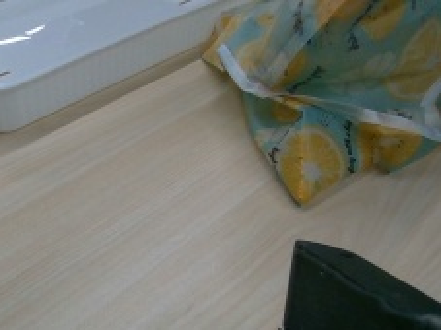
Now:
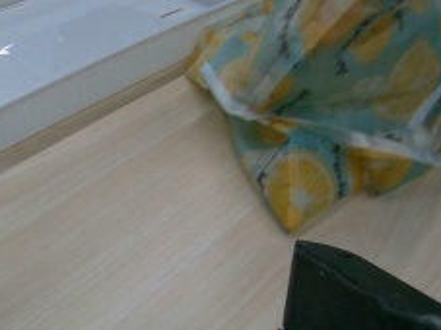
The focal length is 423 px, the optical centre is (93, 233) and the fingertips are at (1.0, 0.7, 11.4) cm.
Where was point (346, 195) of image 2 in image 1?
[356, 170]
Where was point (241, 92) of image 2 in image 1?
[256, 70]
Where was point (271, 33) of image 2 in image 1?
[286, 12]
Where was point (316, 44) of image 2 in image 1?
[329, 19]
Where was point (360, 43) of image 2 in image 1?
[372, 19]
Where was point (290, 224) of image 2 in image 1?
[301, 196]
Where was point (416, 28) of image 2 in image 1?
[428, 7]
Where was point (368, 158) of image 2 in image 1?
[378, 134]
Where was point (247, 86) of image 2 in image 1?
[262, 64]
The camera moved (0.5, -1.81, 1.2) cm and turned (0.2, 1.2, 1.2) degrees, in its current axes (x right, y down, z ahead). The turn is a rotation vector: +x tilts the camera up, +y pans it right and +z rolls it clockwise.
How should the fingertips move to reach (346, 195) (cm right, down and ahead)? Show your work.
Match in image 1: (356, 170)
Lens distortion: small
With the camera's turn undone = (356, 170) rotated by (-0.2, -1.2, -1.2) degrees = (342, 167)
Disparity in y = 167 - 195 = -28 px
Pixels from centre = 167 - 233 = -66 px
Depth = (focal length * move down - pixels from centre * move ahead) / disparity = (423 * (-1.81) - (-66) * 1.2) / (-28) = (-765.63 - (-79.2)) / (-28) = -686.43 / (-28) = 24.5 cm
Right of the camera = (x - centre x) * depth / focal length = (346 - 93) * 24.5 / 423 = 14.7 cm
Down from the camera = (y - centre y) * depth / focal length = (195 - 233) * 24.5 / 423 = -2.2 cm
Offset = (right, down, depth) - fingertips = (14.7, -2.2, 24.5) - (1.0, 0.7, 11.4) = (13.7, -2.9, 13.1) cm
Between the fingers? no
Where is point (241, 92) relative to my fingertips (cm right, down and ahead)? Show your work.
Match in image 1: (256, 70)
Lens distortion: small
With the camera's turn undone = (256, 70) rotated by (-0.2, -1.2, -1.2) degrees = (242, 70)
Disparity in y = 70 - 92 = -22 px
Pixels from centre = 70 - 233 = -163 px
Depth = (focal length * move down - pixels from centre * move ahead) / disparity = (423 * (-1.81) - (-163) * 1.2) / (-22) = (-765.63 - (-195.6)) / (-22) = -570.03 / (-22) = 25.9 cm
Right of the camera = (x - centre x) * depth / focal length = (241 - 93) * 25.9 / 423 = 9.1 cm
Down from the camera = (y - centre y) * depth / focal length = (92 - 233) * 25.9 / 423 = -8.6 cm
Offset = (right, down, depth) - fingertips = (9.1, -8.6, 25.9) - (1.0, 0.7, 11.4) = (8.1, -9.3, 14.5) cm
Between the fingers? no
